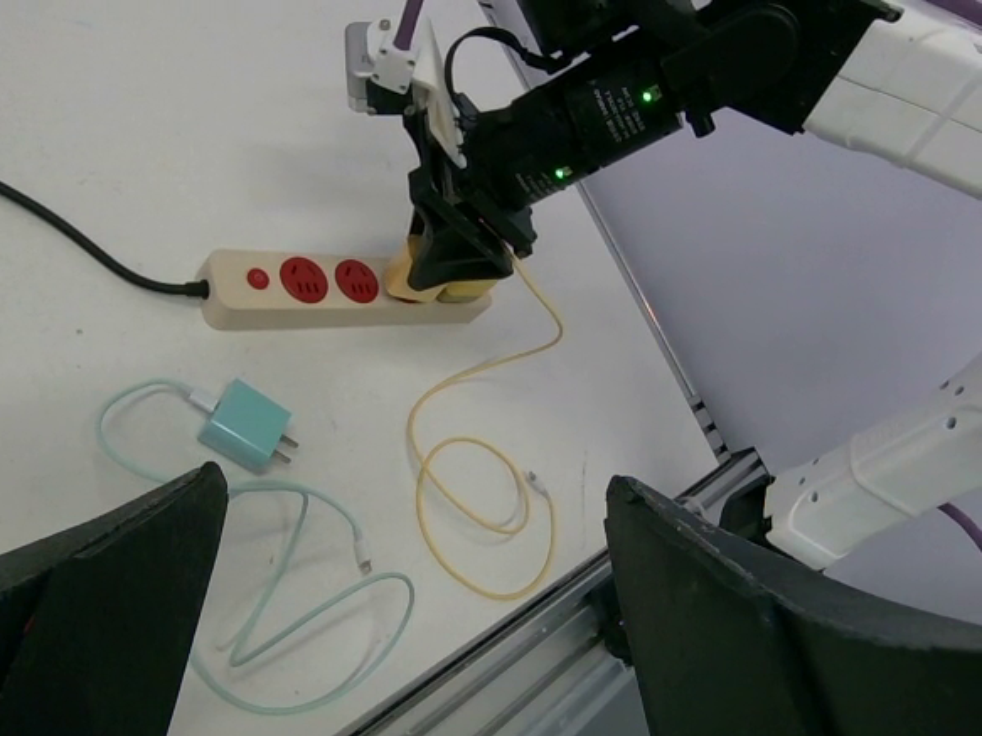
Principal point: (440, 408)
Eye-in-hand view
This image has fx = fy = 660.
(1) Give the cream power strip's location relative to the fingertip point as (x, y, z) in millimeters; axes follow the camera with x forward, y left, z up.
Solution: (296, 115, 97)
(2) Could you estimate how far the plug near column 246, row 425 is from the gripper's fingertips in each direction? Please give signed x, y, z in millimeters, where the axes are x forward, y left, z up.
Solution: (255, 113, 7)
